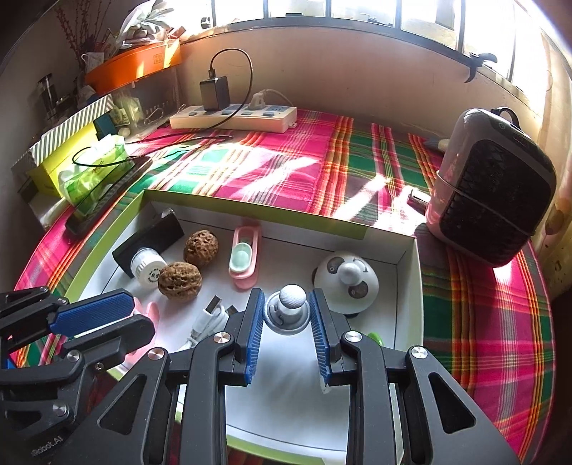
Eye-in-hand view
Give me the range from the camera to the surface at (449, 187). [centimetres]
13.7 centimetres.
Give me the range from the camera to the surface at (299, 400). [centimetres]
10.3 centimetres.
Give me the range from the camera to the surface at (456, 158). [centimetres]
12.3 centimetres.
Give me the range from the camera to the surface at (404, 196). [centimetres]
22.0 centimetres.
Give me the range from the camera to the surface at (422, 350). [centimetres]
6.3 centimetres.
